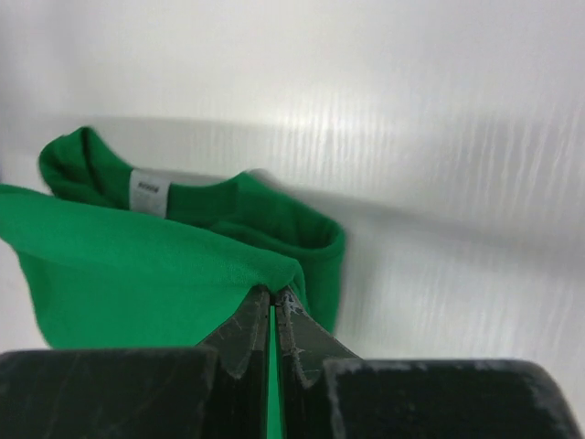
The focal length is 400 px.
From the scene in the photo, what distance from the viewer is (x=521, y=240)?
146mm

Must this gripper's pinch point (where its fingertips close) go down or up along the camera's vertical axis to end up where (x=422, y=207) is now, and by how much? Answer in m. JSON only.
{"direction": "up", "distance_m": 0.033}

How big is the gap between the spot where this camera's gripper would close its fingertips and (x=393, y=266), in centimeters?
5.9

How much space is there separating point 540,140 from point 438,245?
52 millimetres

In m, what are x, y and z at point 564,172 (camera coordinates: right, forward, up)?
(0.090, 0.134, 0.016)

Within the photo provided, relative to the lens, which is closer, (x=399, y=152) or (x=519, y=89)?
(x=519, y=89)

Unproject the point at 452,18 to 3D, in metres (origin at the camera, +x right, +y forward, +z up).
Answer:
(0.056, 0.140, 0.070)

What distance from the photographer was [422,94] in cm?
15.2

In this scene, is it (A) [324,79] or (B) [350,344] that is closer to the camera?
(A) [324,79]

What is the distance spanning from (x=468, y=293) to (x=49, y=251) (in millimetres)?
206

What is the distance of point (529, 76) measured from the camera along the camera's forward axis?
133 mm

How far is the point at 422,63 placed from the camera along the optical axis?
0.490 feet

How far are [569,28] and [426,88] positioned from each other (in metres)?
0.045

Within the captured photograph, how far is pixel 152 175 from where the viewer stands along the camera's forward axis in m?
0.252

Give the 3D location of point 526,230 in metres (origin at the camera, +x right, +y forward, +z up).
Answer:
(0.084, 0.144, -0.004)

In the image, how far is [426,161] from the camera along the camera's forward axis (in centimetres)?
15.7

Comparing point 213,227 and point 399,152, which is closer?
point 399,152

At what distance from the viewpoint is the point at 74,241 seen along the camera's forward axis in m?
0.194

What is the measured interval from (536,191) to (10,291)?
52.5 cm

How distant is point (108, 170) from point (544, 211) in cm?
25.2

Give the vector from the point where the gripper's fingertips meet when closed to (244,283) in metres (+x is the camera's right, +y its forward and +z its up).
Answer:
(-0.012, 0.007, 0.003)

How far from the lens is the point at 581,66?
0.125m

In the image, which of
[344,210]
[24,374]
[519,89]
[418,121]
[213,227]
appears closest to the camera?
[24,374]

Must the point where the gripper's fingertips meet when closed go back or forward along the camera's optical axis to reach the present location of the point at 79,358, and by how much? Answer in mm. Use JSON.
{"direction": "back", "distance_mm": 116}

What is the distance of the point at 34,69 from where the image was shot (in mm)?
302

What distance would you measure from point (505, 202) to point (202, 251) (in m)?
0.116

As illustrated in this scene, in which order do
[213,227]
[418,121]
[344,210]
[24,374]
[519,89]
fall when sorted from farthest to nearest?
[213,227]
[344,210]
[418,121]
[519,89]
[24,374]
